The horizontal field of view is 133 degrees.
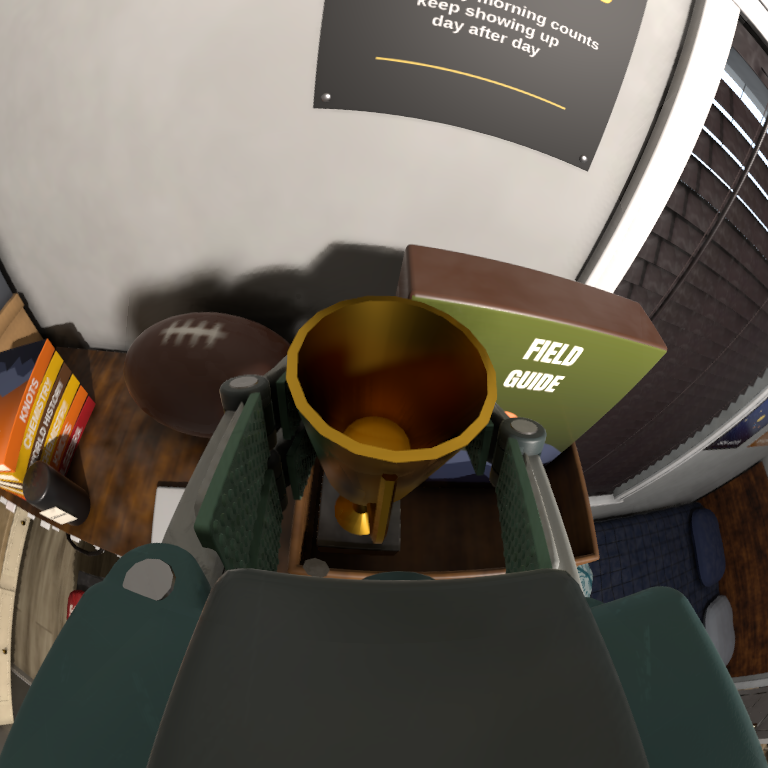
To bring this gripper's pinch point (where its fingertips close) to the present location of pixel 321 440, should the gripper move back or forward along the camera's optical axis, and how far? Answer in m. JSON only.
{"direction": "back", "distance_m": 0.065}

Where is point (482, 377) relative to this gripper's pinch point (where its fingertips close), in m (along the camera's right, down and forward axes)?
(0.039, -0.013, -0.042)

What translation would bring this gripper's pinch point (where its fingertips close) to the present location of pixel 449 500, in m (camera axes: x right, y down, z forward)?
(0.085, 0.143, 0.238)

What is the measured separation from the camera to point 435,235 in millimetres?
347

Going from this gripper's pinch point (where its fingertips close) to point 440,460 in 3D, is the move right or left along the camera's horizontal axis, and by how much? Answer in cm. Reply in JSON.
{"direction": "right", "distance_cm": 1.8}

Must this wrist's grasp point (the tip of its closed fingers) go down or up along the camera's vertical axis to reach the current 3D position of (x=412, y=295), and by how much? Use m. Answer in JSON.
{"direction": "up", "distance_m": 0.059}

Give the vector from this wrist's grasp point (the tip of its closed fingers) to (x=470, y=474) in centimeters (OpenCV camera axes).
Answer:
(10.3, 9.9, 20.6)

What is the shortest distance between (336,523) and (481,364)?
213 mm

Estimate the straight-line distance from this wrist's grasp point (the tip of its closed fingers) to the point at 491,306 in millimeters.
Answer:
82

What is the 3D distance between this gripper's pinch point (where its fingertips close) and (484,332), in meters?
0.076

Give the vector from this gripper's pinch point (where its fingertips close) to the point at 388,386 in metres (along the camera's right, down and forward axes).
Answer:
(0.001, -0.009, 0.006)

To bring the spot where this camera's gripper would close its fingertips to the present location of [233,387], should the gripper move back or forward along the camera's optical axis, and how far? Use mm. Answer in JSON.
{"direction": "back", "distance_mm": 62}

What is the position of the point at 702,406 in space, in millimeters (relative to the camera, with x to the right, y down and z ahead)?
(969, 68, 673)

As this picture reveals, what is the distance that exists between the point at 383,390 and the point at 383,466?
0.261 feet

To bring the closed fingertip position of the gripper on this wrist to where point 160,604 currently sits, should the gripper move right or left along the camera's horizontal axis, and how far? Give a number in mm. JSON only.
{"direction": "left", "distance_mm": 36}

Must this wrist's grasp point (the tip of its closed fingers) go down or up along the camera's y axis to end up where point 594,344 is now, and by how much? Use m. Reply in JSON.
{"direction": "up", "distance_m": 0.038}

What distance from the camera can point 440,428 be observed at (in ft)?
0.512

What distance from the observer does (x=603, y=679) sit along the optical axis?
12mm

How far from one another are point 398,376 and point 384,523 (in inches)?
3.20

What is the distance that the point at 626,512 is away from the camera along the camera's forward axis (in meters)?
1.611
